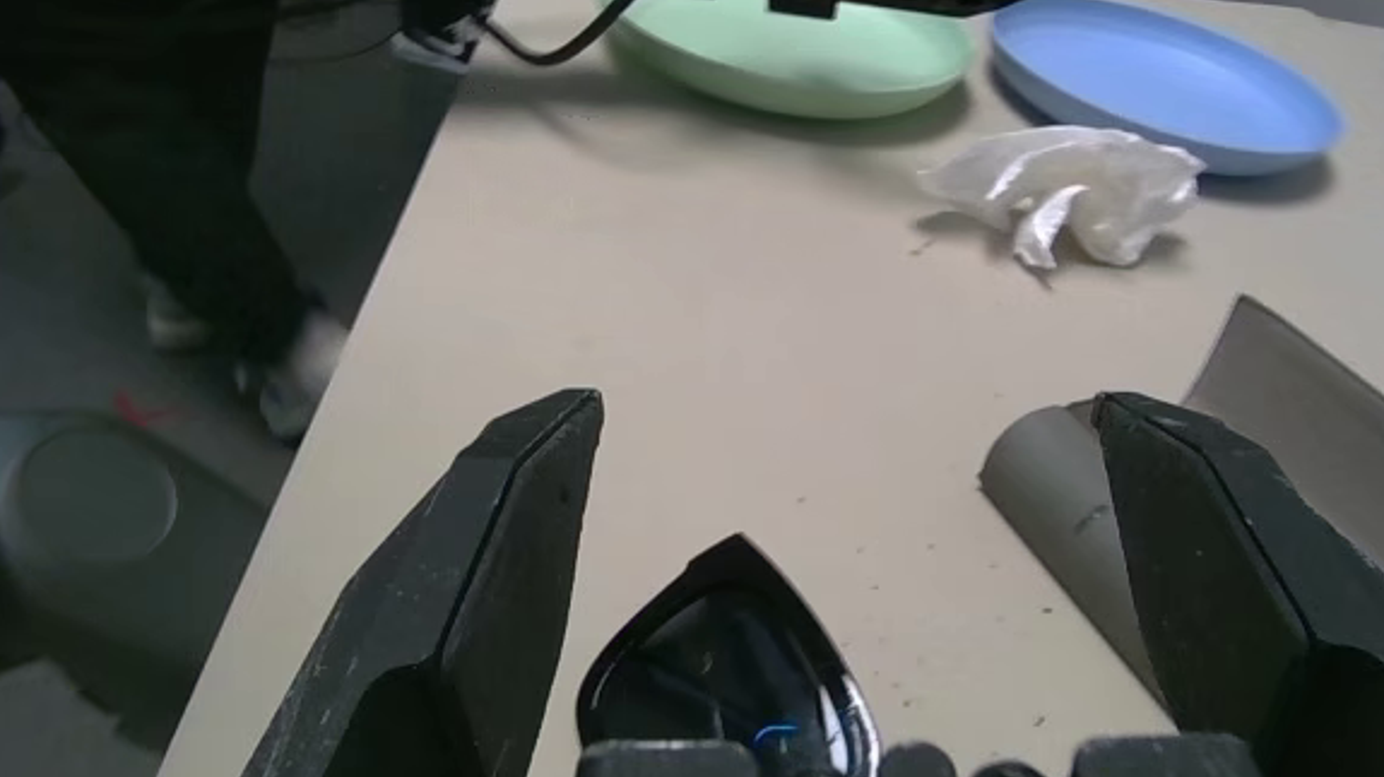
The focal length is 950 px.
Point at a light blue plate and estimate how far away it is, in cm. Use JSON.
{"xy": [1091, 61], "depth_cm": 54.1}
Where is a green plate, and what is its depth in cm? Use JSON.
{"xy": [872, 61], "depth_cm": 48.8}
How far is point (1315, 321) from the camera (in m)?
0.374
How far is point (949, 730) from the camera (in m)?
0.204
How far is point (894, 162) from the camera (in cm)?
40.7
